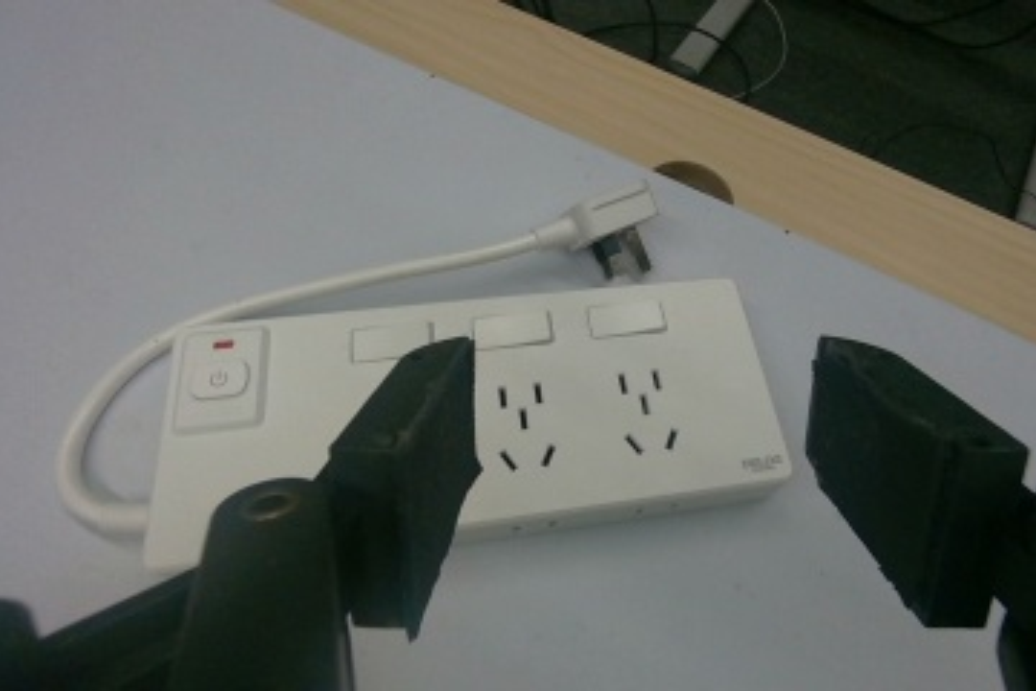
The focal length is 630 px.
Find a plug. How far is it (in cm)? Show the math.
Location: (597, 226)
Opposite edges: (588, 200), (613, 273)
Size in the image = sqrt((613 - 588)^2 + (273 - 200)^2) = 77 px
True size ≈ 3.3 cm
Distance = focal length * true size / size in the image = 630 * 3.3 / 77 = 27.0 cm
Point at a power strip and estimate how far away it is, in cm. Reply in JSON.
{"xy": [625, 421], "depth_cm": 22.3}
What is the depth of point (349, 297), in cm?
26.5
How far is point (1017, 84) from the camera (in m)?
1.349
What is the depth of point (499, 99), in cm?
35.9
